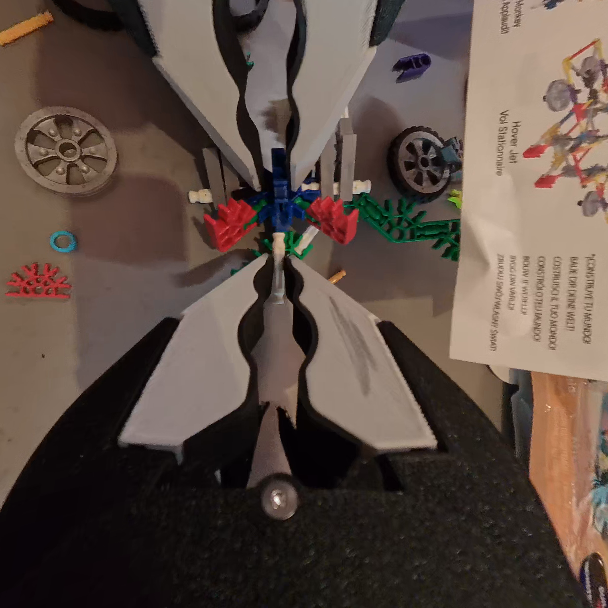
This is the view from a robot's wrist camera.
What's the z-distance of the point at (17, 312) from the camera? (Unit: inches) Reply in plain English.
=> The point at (17, 312) sits about 5.1 inches away.
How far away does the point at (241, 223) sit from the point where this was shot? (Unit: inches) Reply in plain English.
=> About 5.4 inches from the camera.
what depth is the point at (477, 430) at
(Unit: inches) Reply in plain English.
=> Somewhere near 2.8 inches.
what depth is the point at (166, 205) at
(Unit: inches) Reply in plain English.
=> The camera is 6.0 inches from the point at (166, 205).
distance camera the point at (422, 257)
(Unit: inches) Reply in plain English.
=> Approximately 8.2 inches.
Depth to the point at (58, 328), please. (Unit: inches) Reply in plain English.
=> About 5.3 inches from the camera.
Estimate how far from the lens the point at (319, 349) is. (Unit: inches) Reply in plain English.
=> I'd say 3.4 inches.
